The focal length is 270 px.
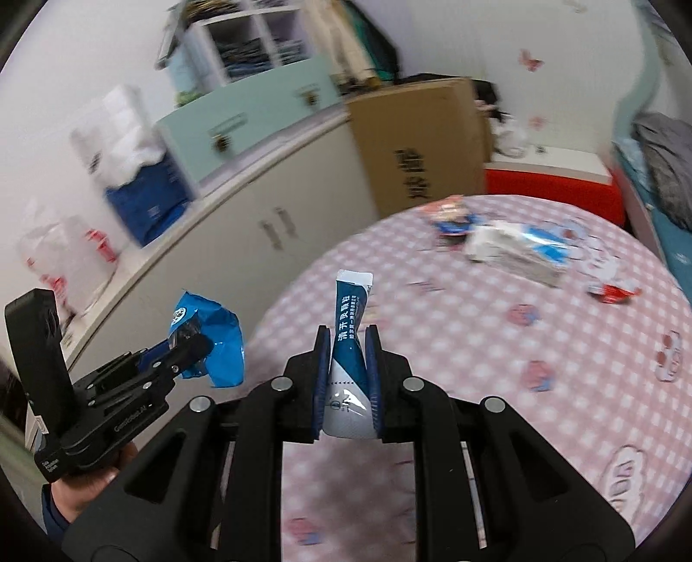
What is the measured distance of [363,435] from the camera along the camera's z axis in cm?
8.7

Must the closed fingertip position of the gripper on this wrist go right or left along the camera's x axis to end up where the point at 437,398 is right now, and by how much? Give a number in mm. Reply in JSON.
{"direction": "right", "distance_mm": 26}

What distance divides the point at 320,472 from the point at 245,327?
689 millimetres

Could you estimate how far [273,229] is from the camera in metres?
0.814

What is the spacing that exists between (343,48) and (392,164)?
0.576 m

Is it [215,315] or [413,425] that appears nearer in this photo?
[413,425]

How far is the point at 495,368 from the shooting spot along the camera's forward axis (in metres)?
0.191

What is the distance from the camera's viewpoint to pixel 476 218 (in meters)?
0.329

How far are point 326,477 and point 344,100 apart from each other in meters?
1.282

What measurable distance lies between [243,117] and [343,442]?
897mm

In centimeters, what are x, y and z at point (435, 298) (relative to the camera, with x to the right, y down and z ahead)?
(9.2, 3.4, 27.0)

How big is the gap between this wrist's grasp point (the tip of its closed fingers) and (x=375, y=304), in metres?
0.166

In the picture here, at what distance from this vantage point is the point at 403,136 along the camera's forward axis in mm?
874

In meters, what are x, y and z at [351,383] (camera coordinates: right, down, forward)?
(0.001, 0.047, 0.099)

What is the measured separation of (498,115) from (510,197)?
105.8cm

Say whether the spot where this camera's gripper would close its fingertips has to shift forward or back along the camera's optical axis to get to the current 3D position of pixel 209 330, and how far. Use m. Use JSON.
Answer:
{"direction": "forward", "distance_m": 0.050}

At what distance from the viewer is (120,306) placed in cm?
46.7

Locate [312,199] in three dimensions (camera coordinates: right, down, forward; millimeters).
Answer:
(-125, -234, 920)

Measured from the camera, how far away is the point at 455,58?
1.016 metres

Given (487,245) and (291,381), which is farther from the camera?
(487,245)

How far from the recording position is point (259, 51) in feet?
2.283

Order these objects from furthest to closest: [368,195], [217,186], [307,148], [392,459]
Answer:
[368,195], [307,148], [217,186], [392,459]

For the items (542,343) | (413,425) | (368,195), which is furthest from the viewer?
(368,195)

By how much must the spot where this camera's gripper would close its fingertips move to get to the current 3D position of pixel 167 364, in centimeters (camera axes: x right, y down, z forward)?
(-12.2, 2.9, 1.0)

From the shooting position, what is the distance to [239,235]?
0.723m

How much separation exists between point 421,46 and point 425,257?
56.21 inches

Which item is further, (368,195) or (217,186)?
(368,195)
